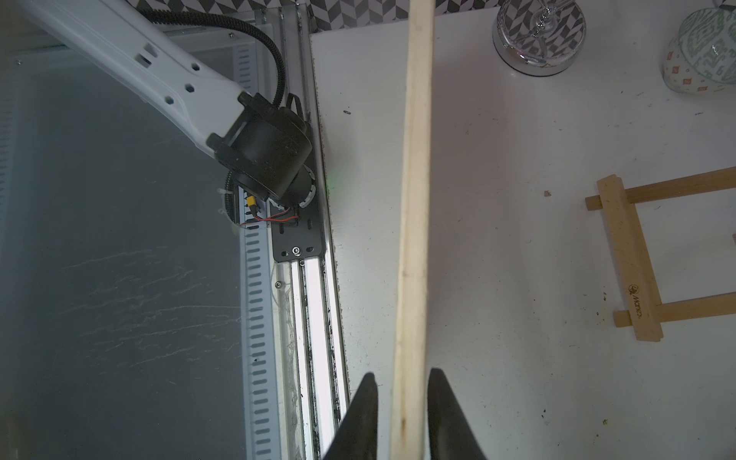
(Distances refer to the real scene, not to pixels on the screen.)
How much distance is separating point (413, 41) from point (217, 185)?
0.387 meters

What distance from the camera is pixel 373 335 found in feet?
1.140

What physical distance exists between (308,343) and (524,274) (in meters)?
0.313

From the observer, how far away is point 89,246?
0.367 m

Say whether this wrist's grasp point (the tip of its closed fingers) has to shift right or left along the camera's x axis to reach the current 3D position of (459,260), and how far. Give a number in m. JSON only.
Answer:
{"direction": "right", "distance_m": 0.114}

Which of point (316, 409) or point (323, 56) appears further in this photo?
point (323, 56)

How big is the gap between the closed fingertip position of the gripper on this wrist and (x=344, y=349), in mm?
269

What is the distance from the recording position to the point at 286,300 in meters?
0.352

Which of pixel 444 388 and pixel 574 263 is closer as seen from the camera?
pixel 444 388

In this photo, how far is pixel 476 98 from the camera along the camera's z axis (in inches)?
16.57

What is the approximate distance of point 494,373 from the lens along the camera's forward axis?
0.339 meters

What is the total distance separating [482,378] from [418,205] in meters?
0.335

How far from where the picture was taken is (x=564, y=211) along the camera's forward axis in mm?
384

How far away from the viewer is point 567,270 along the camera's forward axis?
366 millimetres

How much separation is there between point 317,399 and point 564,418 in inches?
12.48

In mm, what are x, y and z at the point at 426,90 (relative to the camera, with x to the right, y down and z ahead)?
(17, -49, 92)

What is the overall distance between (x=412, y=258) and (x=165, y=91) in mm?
257

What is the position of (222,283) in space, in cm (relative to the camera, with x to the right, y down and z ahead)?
(-21.8, 6.0, 35.8)

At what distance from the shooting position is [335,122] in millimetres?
410

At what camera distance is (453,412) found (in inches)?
2.71

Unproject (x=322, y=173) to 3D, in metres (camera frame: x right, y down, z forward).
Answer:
(-0.085, -0.089, 0.388)

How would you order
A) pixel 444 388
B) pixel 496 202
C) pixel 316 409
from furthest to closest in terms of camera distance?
pixel 496 202, pixel 316 409, pixel 444 388

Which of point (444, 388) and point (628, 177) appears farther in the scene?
point (628, 177)

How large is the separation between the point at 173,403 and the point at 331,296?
0.233 meters

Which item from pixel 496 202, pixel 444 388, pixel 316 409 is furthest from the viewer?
pixel 496 202

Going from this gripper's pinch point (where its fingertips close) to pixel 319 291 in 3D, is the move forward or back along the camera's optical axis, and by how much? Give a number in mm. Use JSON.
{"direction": "forward", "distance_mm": 263}

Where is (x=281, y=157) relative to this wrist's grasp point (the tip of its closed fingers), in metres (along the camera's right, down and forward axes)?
(-0.097, -0.124, 0.158)
